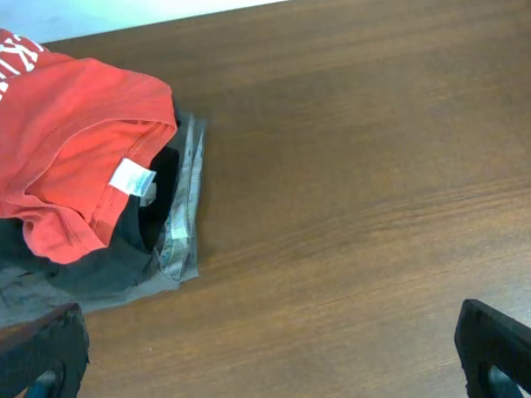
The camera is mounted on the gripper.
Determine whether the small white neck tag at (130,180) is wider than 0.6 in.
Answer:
Yes
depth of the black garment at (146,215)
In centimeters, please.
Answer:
45.7 cm
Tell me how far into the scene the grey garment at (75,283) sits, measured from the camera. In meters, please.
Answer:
0.385 m
